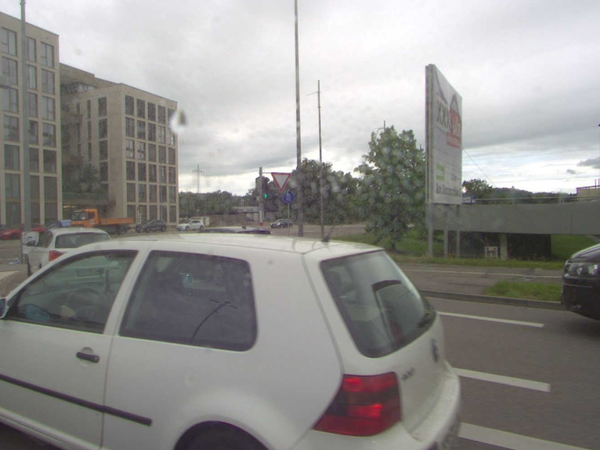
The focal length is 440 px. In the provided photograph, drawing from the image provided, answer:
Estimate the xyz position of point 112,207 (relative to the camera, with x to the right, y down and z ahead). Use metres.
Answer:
(-31.45, -2.79, 71.56)

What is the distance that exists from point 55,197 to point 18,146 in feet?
27.2

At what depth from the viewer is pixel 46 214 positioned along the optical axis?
57.3 metres

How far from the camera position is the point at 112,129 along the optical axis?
71.2m

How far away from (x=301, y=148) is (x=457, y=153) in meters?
6.07

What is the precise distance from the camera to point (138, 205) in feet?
241

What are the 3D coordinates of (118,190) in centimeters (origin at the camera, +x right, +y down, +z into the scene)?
(-3018, -558, 7099)

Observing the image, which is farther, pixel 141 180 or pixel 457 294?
pixel 141 180

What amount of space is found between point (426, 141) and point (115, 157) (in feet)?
220

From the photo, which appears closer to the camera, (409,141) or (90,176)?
(409,141)

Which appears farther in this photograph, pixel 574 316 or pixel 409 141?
pixel 409 141

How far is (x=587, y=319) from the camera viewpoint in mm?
7625

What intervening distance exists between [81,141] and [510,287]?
78941mm

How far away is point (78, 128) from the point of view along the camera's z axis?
74651 mm

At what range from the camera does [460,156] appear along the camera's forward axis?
18245 millimetres

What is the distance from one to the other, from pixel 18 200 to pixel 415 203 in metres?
49.6

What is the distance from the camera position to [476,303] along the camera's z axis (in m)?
8.93

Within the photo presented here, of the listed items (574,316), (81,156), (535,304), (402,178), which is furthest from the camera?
(81,156)

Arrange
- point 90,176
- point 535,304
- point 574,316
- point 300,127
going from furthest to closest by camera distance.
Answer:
1. point 90,176
2. point 300,127
3. point 535,304
4. point 574,316

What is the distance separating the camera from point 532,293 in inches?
357

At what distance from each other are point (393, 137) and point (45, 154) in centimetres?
4863

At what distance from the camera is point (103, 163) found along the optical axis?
72283mm

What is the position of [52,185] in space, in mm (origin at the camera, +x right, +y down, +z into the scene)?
(-34254, -5289, 58235)
